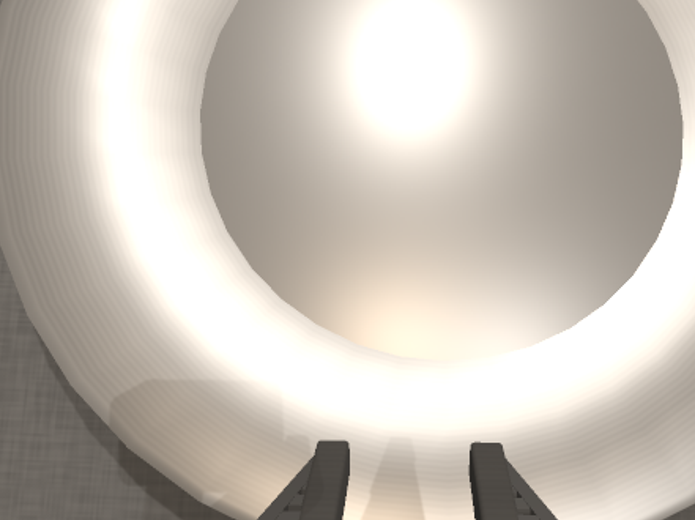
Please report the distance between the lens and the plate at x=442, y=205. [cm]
19.0 cm

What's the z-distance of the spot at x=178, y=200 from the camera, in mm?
191 mm

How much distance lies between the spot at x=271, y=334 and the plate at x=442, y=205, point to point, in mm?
63 mm

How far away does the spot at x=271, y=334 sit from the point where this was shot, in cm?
18.1 cm

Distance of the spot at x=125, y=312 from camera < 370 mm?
Yep

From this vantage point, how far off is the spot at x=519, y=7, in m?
0.202 m

